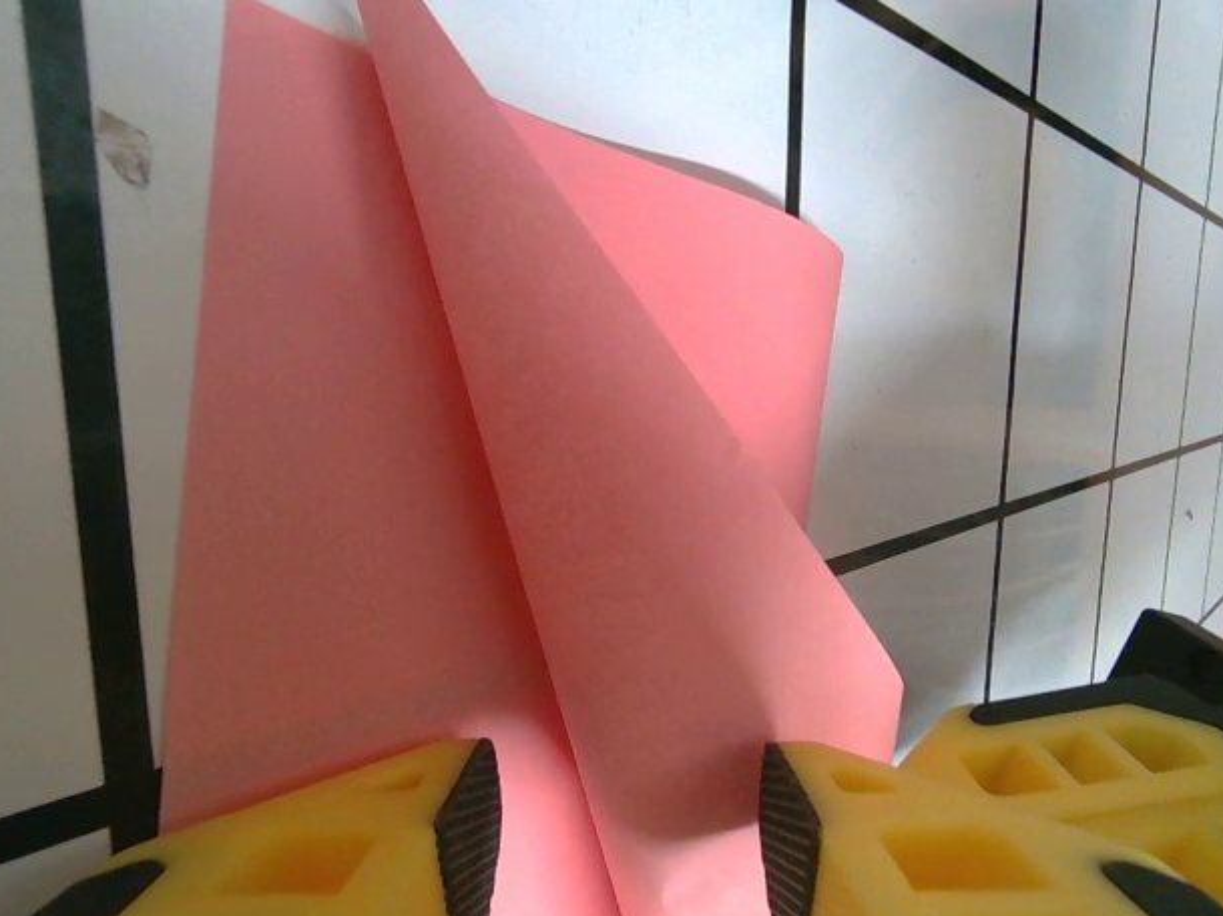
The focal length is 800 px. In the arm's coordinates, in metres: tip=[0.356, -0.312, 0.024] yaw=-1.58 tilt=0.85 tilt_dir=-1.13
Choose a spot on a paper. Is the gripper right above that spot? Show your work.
Paper: pixel (511, 360)
Where the gripper would land: (560, 743)
Gap right in the image ~ -0.008 m
Gap up in the image ~ 0.049 m
Image right, in the arm's axes = (cos(yaw), sin(yaw)) = (cos(-1.58), sin(-1.58)) = (-0.009, -1.000)
Image up, in the arm's axes = (-sin(yaw), cos(yaw)) = (1.000, -0.009)
Move = gap right * image right + gap up * image up = -0.008 * (-0.009, -1.000) + 0.049 * (1.000, -0.009) = (0.049, 0.008) m
Target = tip + move = (0.356, -0.312) + (0.049, 0.008) = (0.405, -0.304) m
Distance to move = sqrt(0.049**2 + 0.008**2) = 0.050 m
Lined up (within 0.02 m)? 0.050 >= 0.02, so no
